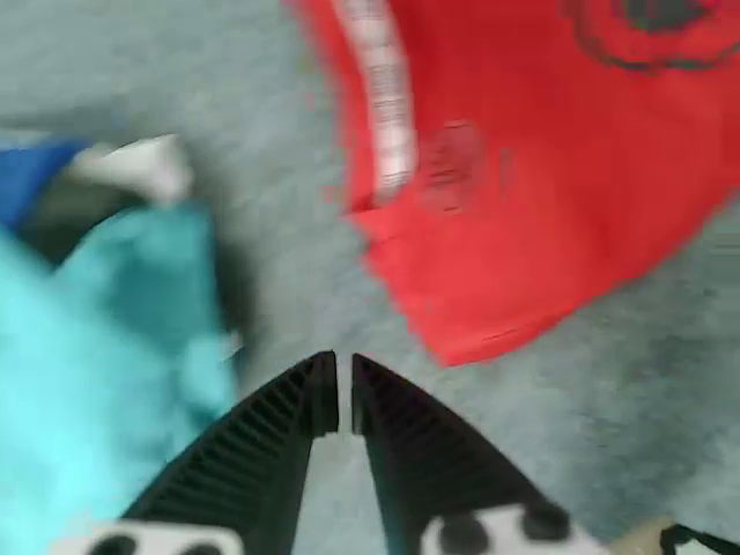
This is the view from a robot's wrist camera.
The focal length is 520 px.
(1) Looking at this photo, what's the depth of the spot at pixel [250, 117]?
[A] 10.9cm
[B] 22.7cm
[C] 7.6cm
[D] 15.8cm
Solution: B
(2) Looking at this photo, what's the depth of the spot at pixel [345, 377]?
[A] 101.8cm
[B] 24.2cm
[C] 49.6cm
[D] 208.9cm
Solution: B
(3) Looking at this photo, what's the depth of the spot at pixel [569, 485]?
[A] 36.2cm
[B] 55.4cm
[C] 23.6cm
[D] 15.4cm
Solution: C
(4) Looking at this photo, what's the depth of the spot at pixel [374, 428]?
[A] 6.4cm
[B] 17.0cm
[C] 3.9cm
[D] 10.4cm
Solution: D
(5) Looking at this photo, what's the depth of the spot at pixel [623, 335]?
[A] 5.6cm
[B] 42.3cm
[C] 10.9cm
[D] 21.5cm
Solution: D
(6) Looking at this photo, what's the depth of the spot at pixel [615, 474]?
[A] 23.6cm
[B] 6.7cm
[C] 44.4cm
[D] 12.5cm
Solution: A
